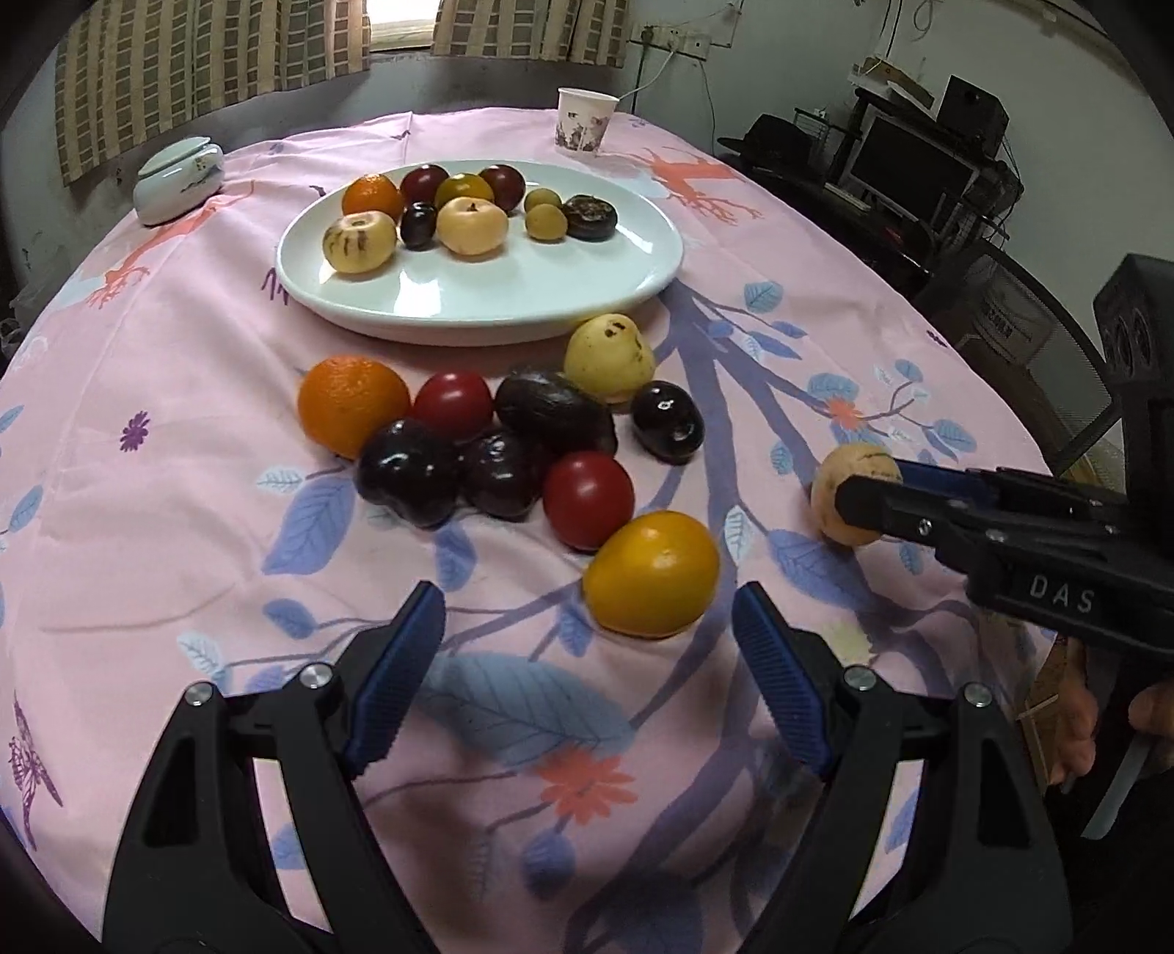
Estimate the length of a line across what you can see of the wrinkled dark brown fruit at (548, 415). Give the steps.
Physical size ≈ 4.4 cm
Endpoints: (501, 383), (601, 452)
Size in the image = √((601 - 501)² + (452 - 383)²) = 121 px
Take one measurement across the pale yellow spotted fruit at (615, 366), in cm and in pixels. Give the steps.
Physical size ≈ 3.7 cm
Endpoints: (578, 326), (638, 391)
Size in the image = √((638 - 578)² + (391 - 326)²) = 88 px
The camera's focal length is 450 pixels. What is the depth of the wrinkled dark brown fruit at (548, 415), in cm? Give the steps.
Distance from the camera = focal length × physical size / size in the image = 450 × 4.4 / 121 = 16.4 cm
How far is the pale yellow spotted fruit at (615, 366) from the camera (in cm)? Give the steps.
Distance from the camera = focal length × physical size / size in the image = 450 × 3.7 / 88 = 18.9 cm
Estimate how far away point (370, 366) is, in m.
0.15
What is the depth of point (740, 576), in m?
0.16
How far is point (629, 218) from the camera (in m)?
0.30
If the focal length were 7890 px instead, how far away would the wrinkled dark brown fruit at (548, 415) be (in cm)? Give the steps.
Distance from the camera = focal length × physical size / size in the image = 7890 × 4.4 / 121 = 286.9 cm
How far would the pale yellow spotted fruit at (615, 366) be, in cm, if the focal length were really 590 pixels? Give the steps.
Distance from the camera = focal length × physical size / size in the image = 590 × 3.7 / 88 = 24.8 cm
